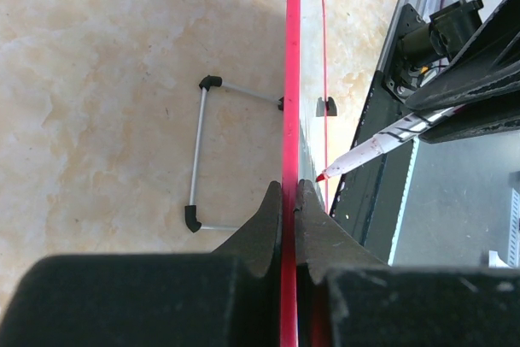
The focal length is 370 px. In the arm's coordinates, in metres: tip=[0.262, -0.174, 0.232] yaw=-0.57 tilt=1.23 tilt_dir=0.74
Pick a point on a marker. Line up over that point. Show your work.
Marker: pixel (405, 129)
Where the gripper would land: (144, 219)
Error right in the image ≈ 0.044 m
Error up in the image ≈ 0.028 m
Image right, in the arm's axes = (cos(yaw), sin(yaw)) = (cos(-0.57), sin(-0.57)) = (0.842, -0.540)
Image up, in the arm's axes = (-sin(yaw), cos(yaw)) = (0.540, 0.842)
Move = error right × image right + error up × image up = 0.044 × (0.842, -0.540) + 0.028 × (0.540, 0.842) = (0.052, 0.000) m
Target = tip + move = (0.262, -0.174) + (0.052, 0.000) = (0.314, -0.174) m
Distance to move = √(0.052² + 0.000²) = 0.052 m
Lined up to begin with (within 0.02 m)? 0.052 ≥ 0.02, so no
